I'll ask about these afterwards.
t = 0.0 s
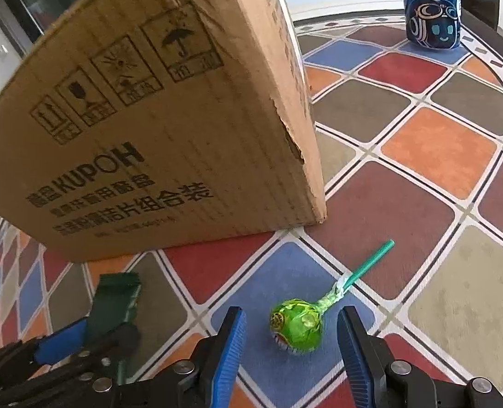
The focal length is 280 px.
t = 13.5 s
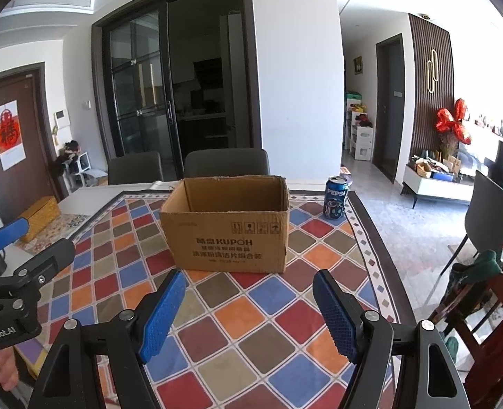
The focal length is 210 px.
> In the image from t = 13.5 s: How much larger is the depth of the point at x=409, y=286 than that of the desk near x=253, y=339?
30.8 inches
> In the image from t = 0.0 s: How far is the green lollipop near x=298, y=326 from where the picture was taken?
4.2 inches
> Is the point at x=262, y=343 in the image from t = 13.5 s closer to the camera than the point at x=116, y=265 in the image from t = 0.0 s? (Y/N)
N
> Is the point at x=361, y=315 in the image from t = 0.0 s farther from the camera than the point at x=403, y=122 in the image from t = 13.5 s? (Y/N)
N
